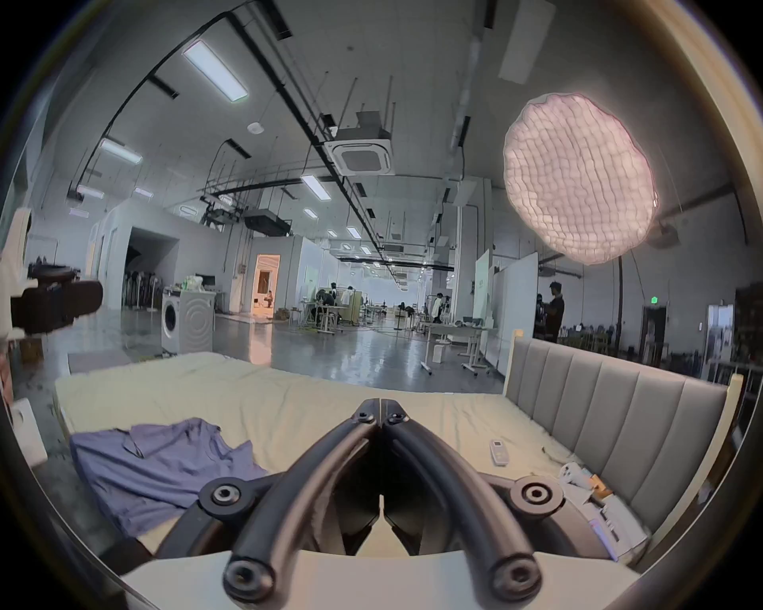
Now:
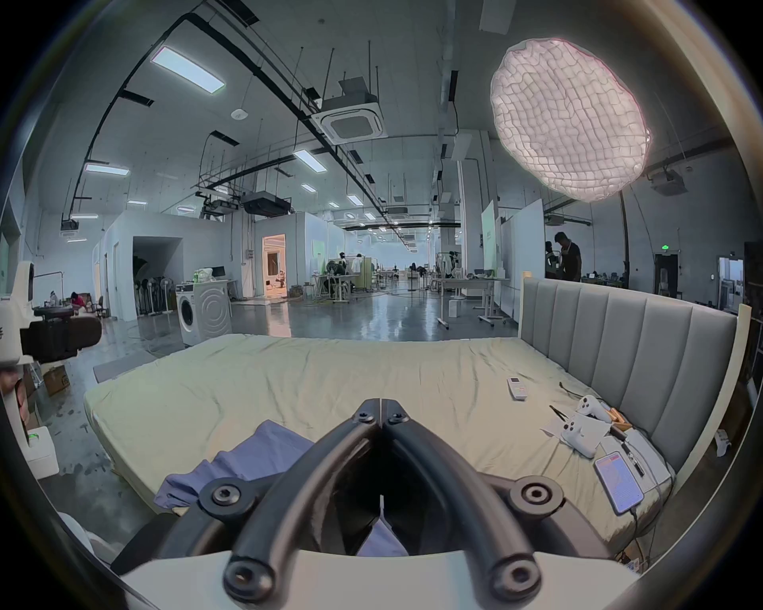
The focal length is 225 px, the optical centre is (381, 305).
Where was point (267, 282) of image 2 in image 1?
[255, 300]
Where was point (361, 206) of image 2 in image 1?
[359, 239]
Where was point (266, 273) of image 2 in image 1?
[255, 290]
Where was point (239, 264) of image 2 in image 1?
[231, 277]
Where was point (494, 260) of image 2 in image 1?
[484, 309]
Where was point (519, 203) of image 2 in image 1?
[514, 252]
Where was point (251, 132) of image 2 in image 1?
[264, 147]
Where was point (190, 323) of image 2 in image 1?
[171, 329]
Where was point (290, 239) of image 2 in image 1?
[285, 261]
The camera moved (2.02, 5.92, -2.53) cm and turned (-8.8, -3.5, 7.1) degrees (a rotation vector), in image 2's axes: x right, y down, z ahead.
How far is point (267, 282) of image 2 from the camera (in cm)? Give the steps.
In image 1: (255, 300)
Lens distortion: too large to triangulate
Estimated depth ≈ 738.2 cm
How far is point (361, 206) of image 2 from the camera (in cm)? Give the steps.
In image 1: (359, 239)
Lens distortion: small
Corrected for the turn = (359, 239) rotated by (8.8, 3.5, -7.1) degrees = (361, 203)
Shift in y = 203 - 206 = -3 px, too small to triangulate
Estimated depth ≈ 763.2 cm
